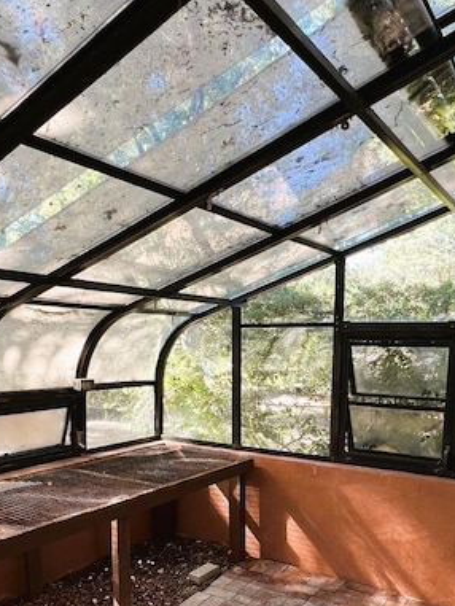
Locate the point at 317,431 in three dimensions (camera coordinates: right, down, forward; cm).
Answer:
(84, 123, 476)

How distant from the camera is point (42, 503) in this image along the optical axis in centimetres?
358

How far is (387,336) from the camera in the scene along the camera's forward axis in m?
4.41

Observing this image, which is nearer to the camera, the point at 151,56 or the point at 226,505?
the point at 151,56

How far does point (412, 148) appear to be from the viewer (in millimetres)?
3219

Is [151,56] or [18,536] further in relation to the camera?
[18,536]

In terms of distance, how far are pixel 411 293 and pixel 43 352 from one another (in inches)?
124

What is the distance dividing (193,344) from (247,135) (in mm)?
3237

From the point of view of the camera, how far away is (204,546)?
5.13 m

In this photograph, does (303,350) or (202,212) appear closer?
(202,212)

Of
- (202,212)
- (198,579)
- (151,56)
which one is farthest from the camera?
(198,579)

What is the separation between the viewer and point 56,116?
2304mm

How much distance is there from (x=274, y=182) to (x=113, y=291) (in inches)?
67.7

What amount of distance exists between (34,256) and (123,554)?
2.07 meters

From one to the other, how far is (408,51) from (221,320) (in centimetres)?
335

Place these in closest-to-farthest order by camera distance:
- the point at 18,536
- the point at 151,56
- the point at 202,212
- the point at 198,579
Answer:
the point at 151,56 < the point at 18,536 < the point at 202,212 < the point at 198,579

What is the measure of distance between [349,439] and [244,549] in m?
1.48

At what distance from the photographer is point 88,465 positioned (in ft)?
15.6

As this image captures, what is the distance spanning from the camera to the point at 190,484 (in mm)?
4164

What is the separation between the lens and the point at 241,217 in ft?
12.0

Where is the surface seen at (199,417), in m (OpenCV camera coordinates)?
(-0.29, 1.29, 5.70)

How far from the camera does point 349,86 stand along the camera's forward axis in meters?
2.54

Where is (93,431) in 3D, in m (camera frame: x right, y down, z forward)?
(-1.34, 1.34, 5.28)
